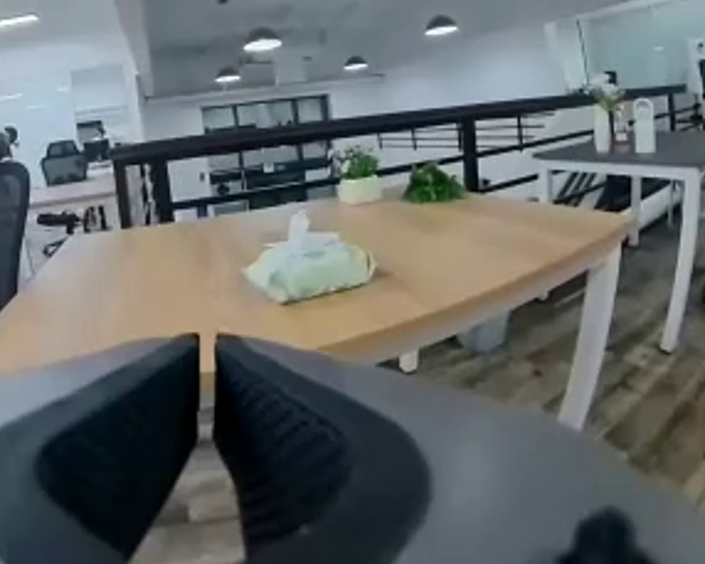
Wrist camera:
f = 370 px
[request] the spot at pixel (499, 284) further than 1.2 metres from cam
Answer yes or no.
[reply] No.
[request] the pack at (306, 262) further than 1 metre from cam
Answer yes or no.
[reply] No.
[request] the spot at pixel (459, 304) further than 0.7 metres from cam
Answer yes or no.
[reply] No.
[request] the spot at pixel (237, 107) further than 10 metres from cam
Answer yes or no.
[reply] No.
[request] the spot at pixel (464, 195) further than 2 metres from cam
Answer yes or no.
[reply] No.
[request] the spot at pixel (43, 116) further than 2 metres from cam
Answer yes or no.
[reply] Yes.
